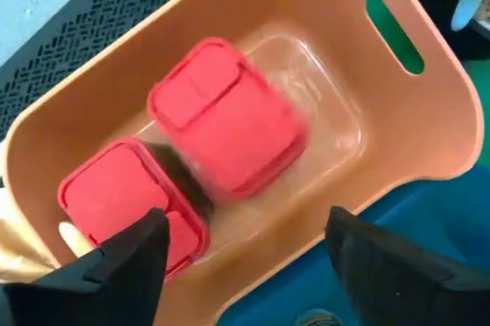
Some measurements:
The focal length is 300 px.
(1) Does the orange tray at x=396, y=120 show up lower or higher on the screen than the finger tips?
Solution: higher
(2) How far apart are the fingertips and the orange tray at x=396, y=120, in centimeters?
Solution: 14
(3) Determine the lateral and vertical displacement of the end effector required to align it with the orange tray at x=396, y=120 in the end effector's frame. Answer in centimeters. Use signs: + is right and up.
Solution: [10, 2]
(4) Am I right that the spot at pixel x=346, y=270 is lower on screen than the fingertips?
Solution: yes
